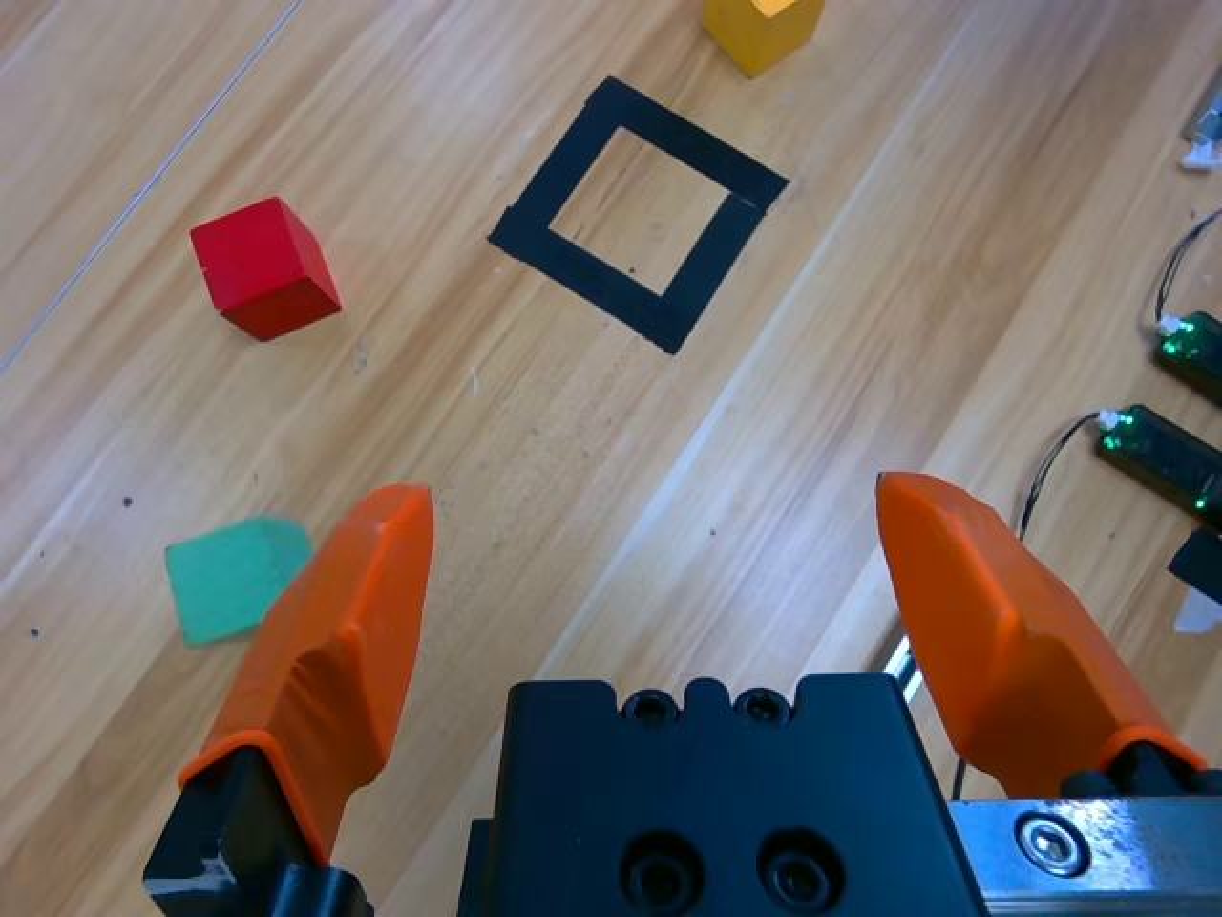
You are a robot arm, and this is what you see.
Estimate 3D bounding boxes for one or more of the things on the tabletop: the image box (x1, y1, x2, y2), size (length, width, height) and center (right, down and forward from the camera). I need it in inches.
- green cube: [166, 518, 313, 646]; [1.8, 1.6, 1.6]; [-5.7, 2.0, 11.9] in
- red cube: [191, 197, 342, 340]; [1.8, 1.7, 1.6]; [-5.7, -3.1, 12.8] in

